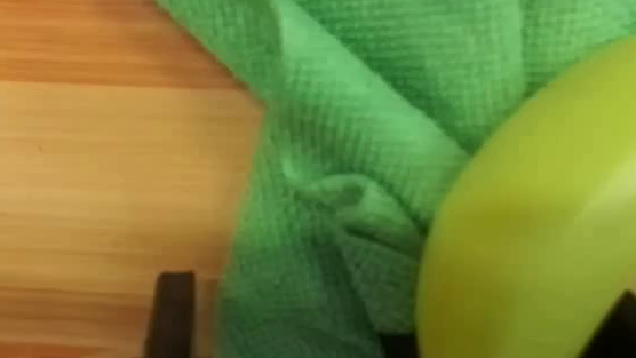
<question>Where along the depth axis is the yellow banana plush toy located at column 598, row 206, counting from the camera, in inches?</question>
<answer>The camera is 5.3 in from the yellow banana plush toy located at column 598, row 206.</answer>
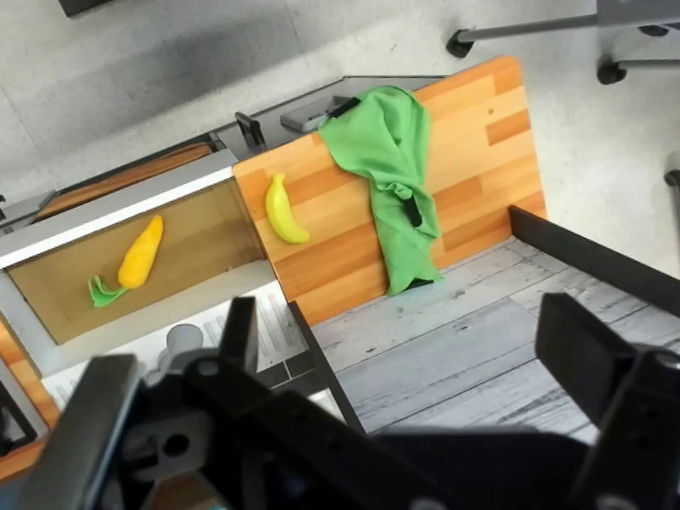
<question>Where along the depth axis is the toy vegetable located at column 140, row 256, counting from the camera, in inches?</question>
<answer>The camera is 27.1 in from the toy vegetable located at column 140, row 256.</answer>
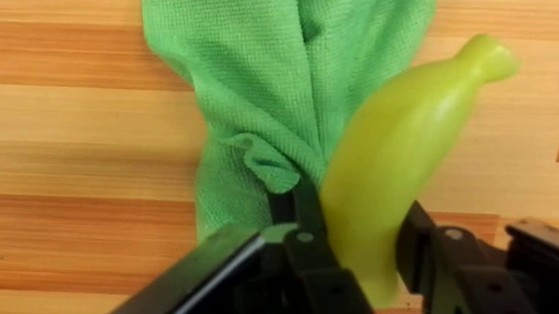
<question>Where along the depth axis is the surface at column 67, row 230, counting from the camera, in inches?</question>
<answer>The camera is 10.5 in from the surface at column 67, row 230.</answer>
